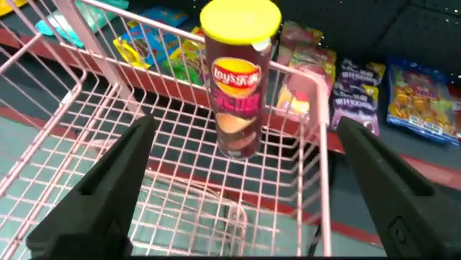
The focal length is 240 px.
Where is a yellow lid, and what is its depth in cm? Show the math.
Position in the image: (240, 22)
Edges: (201, 22), (280, 22)
Size in pixels = 280 - 201 = 79 px
True size ~ 6.9 cm
Depth = focal length * true size / size in pixels = 240 * 6.9 / 79 = 21.0 cm
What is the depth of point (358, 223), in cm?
84.4
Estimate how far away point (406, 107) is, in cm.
54.3
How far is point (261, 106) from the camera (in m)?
0.272
